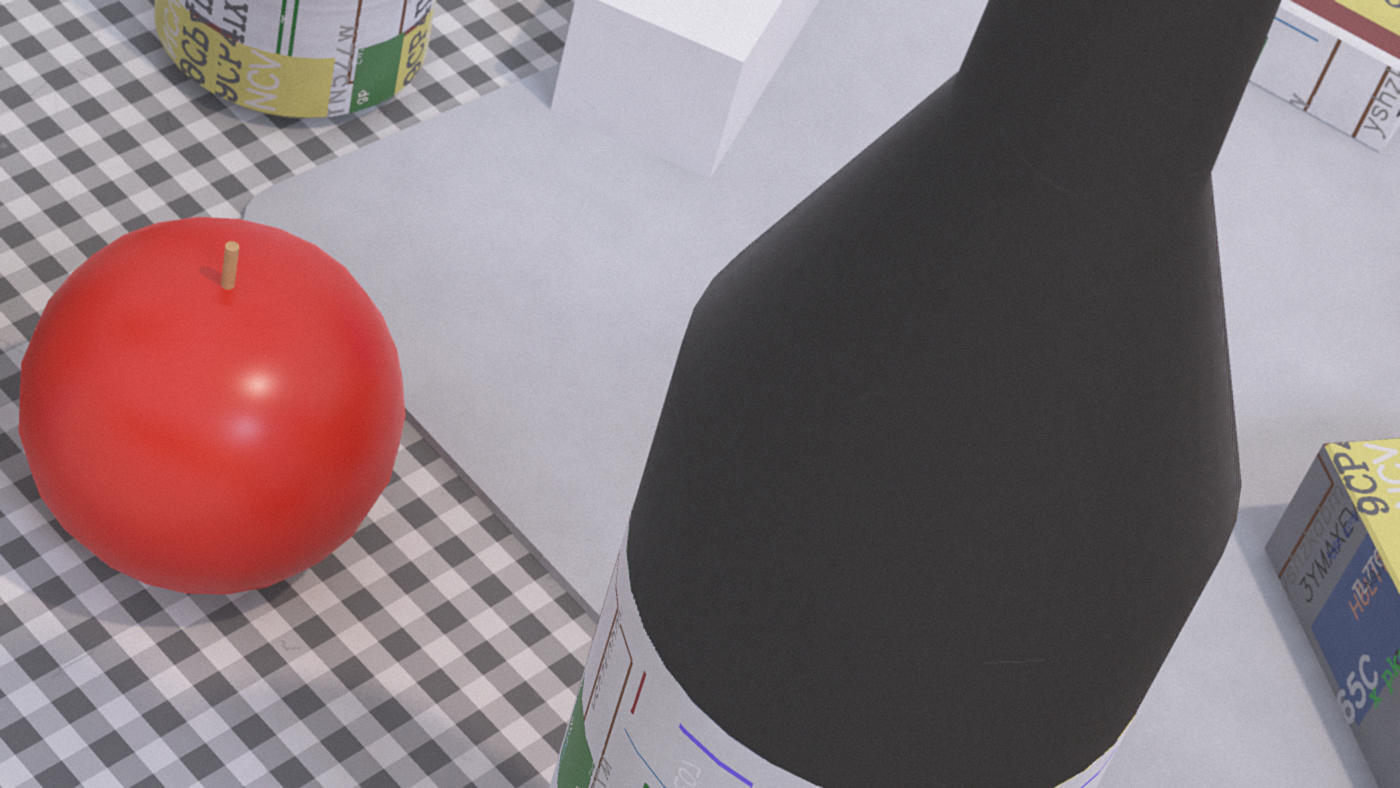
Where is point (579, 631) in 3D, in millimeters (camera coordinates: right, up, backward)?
(-24, -48, -569)

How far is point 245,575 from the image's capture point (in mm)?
529

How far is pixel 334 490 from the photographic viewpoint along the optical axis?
52.4cm

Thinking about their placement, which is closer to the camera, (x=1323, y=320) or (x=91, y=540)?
(x=91, y=540)

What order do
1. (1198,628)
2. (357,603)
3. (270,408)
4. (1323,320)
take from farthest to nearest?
(1323,320), (1198,628), (357,603), (270,408)

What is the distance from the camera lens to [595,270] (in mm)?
633

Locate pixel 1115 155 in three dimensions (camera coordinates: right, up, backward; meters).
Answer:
(0.046, 0.027, -0.315)

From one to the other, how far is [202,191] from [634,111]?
0.101 meters

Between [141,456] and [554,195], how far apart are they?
162mm

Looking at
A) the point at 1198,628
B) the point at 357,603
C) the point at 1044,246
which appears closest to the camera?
the point at 1044,246

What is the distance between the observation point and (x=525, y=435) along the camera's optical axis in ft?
1.958

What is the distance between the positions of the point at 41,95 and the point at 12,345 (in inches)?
3.00

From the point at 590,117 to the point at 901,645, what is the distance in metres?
0.333

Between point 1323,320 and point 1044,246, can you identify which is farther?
point 1323,320

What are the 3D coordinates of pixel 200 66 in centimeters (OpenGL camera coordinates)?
(-11.3, 7.4, -63.8)

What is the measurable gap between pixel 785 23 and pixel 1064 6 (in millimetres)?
370

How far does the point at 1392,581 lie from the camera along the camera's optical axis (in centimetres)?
57.0

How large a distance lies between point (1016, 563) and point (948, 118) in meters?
0.054

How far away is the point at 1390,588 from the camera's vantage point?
0.571m

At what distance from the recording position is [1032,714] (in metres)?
0.358

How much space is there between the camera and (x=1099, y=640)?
0.349m

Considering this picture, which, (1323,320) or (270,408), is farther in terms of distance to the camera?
(1323,320)

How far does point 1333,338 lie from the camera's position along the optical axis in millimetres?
668
